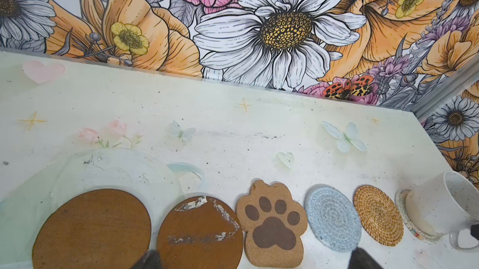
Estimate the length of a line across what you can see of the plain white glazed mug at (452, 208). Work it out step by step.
Actual span: about 11.5 cm
Edge pixels: (438, 236), (468, 180)
Span in pixels = sqrt((468 - 438)^2 + (236 - 180)^2) = 64 px
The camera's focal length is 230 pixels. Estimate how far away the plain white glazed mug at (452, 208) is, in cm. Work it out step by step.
Depth = focal length * actual span / span in pixels = 230 * 11.5 / 64 = 41.3 cm
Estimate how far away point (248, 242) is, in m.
0.32
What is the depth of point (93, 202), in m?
0.28
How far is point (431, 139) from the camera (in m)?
0.68
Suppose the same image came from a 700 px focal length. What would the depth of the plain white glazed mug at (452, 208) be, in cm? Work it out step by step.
Depth = focal length * actual span / span in pixels = 700 * 11.5 / 64 = 125.8 cm
